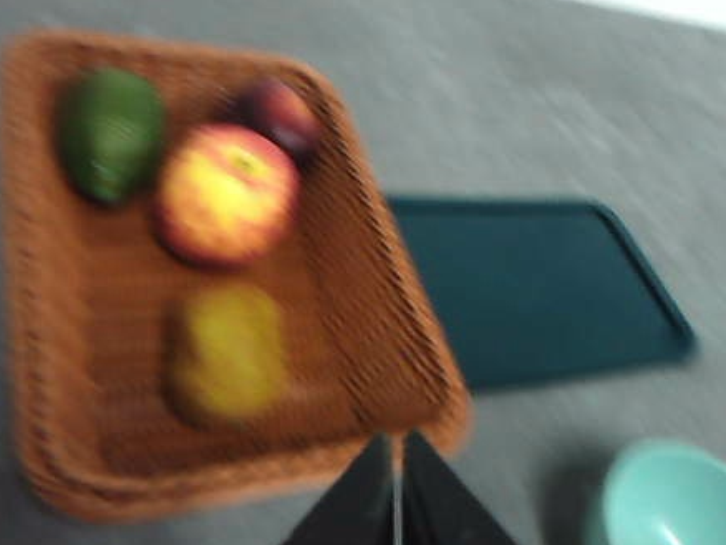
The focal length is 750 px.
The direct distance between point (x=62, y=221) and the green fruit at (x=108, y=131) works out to 5.2cm.
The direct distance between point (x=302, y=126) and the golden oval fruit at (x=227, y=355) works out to 16.6cm.
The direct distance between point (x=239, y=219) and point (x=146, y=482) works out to 14.7cm.
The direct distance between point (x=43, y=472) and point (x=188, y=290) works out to 15.2cm.
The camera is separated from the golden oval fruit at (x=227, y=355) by 34.1cm.
